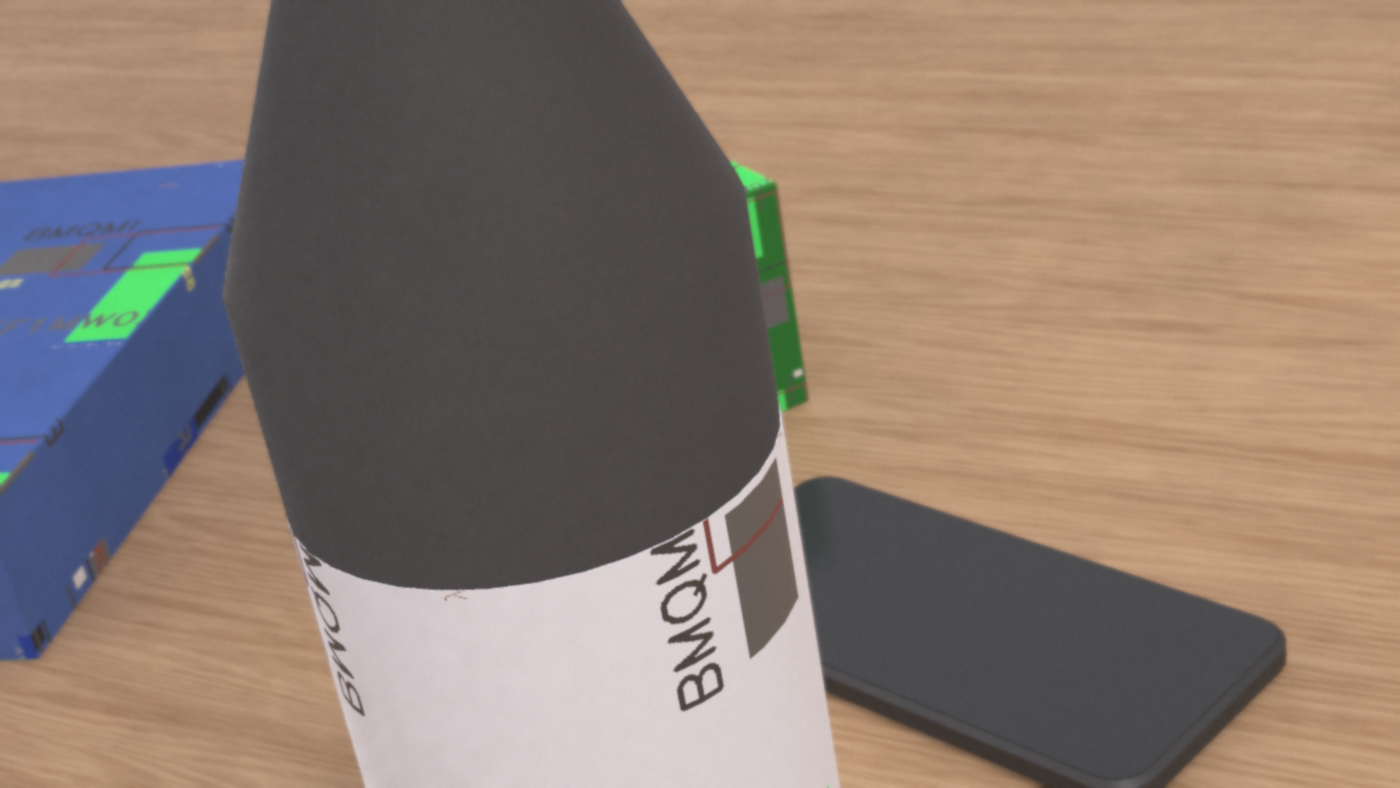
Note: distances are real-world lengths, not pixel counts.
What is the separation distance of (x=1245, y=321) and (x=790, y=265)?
0.163 m

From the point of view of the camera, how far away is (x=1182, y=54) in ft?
2.747

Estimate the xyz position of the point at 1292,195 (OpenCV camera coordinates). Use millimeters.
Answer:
(203, -68, 703)

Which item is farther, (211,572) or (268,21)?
(211,572)

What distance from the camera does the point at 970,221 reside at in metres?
0.725

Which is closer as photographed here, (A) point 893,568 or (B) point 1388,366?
(A) point 893,568

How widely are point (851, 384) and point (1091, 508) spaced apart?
0.106 metres

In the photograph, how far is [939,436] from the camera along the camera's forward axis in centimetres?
59.6

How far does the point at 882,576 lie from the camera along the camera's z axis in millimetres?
522

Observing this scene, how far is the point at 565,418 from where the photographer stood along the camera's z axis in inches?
10.56

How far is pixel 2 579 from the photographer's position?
553 mm

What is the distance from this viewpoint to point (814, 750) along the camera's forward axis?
1.057 ft

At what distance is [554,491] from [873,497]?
0.958 feet

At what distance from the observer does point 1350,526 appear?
524 mm

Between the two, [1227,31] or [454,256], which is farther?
[1227,31]

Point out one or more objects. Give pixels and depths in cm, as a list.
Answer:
- phone [1021, 643]: 48.8 cm

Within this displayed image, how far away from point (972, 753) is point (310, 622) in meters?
0.194

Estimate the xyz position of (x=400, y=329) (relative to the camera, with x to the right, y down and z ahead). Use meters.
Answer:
(-0.038, -0.008, 0.263)
